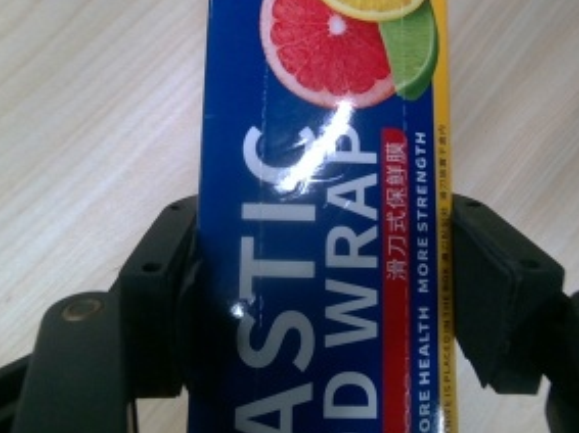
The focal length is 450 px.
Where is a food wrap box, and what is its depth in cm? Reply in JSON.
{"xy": [322, 364], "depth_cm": 8.4}
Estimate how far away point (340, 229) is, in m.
0.089
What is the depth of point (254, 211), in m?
0.089
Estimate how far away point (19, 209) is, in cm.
19.1
